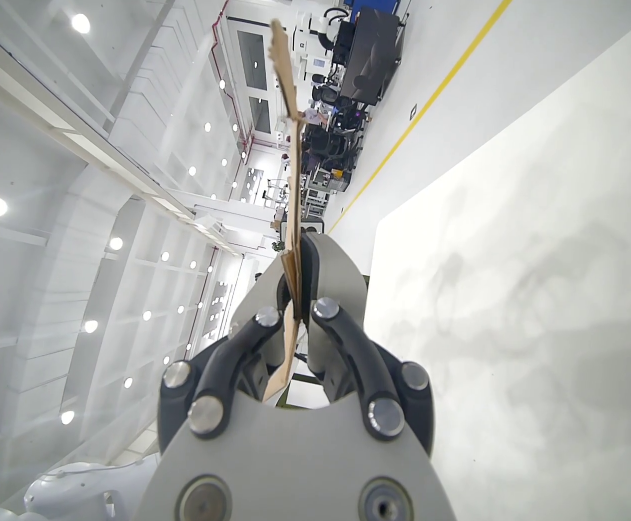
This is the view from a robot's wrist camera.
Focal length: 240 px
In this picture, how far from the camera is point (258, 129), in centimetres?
~693.8cm
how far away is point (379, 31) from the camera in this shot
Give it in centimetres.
~248.3cm
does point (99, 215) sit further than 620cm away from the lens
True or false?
False
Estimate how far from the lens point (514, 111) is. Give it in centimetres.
~95.5cm
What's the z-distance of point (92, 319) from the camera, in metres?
~4.099m
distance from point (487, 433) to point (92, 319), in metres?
~5.902m
